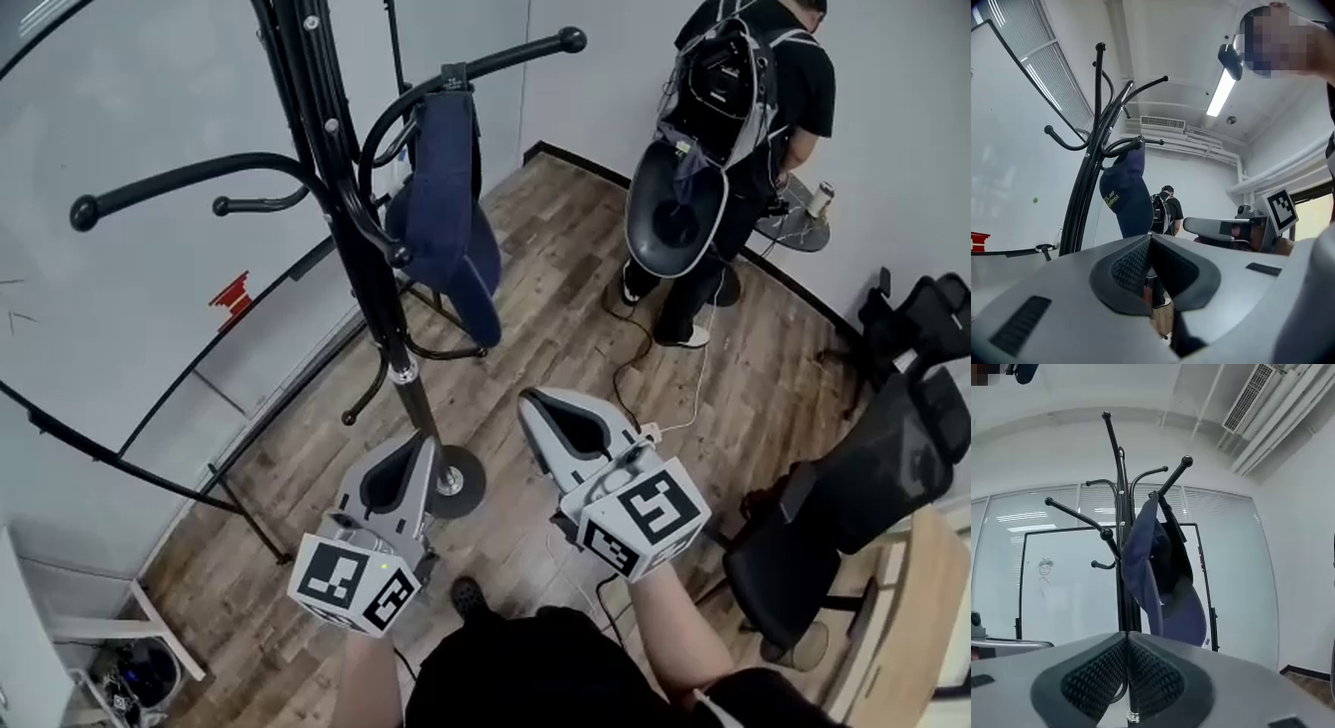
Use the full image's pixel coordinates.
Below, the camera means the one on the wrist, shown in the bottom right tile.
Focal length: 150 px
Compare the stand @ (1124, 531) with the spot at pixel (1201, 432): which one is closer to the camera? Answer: The stand @ (1124, 531), I think.
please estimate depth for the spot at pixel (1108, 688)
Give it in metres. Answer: I'd say 0.066 m.
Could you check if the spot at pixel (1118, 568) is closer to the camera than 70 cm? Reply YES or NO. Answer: YES
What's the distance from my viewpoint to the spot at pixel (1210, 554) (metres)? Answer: Roughly 1.456 m from the viewpoint.
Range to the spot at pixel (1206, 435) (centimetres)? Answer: The camera is 213.4 cm from the spot at pixel (1206, 435).
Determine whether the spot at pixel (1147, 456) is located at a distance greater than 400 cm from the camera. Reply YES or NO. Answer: NO
